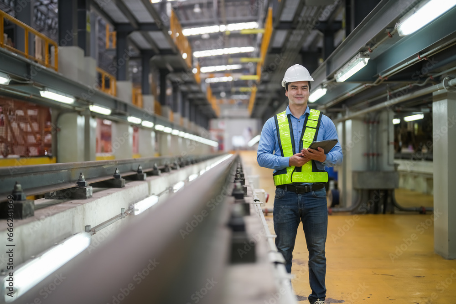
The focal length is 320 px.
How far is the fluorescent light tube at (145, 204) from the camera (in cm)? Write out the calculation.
Edge pixels: (132, 211), (158, 197)
Actual span ≈ 41.7 cm
Apparent span = √((158 − 132)² + (211 − 197)²) = 30 px
Depth = focal length × actual span ÷ apparent span = 320 × 41.7 ÷ 30 = 444.8 cm
